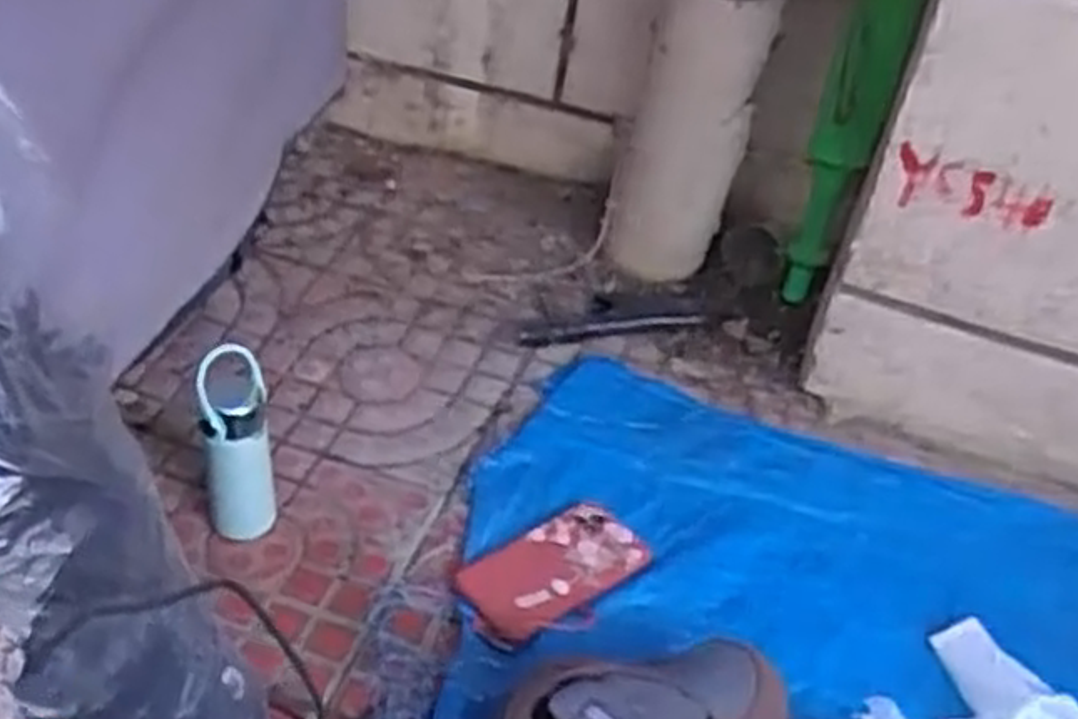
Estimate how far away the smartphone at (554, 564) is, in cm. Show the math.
Edge pixels: (477, 617), (628, 526)
Actual size across the view ≈ 14.4 cm
Size in pixels = √((628 − 477)² + (617 − 526)²) = 176 px
Focal length ≈ 1200 px
Distance = focal length × actual size ÷ size in pixels = 1200 × 14.4 ÷ 176 = 98.2 cm
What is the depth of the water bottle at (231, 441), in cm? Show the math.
Edge pixels: (226, 342), (248, 541)
Actual size across the view ≈ 16.4 cm
Size in pixels = √((248 − 226)² + (541 − 342)²) = 200 px
Distance = focal length × actual size ÷ size in pixels = 1200 × 16.4 ÷ 200 = 98.4 cm
